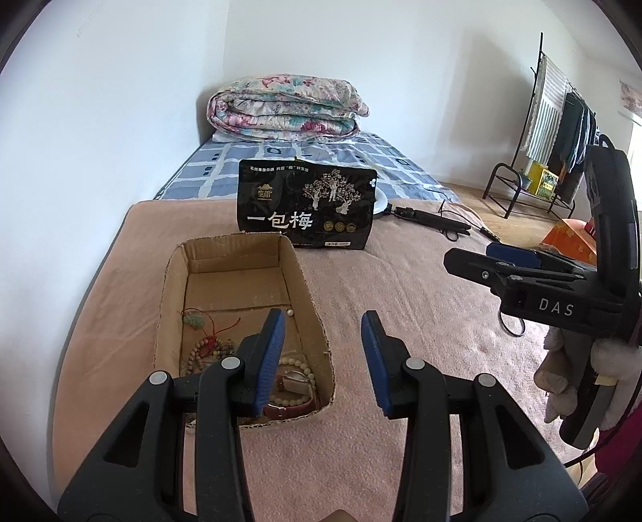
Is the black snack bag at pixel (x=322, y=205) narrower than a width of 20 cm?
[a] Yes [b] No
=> [a]
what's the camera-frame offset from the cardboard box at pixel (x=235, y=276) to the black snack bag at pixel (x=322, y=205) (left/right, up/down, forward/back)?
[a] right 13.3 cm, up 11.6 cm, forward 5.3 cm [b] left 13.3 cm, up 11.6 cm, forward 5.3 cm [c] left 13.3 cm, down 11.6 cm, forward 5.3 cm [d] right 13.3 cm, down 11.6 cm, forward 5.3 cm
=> [a]
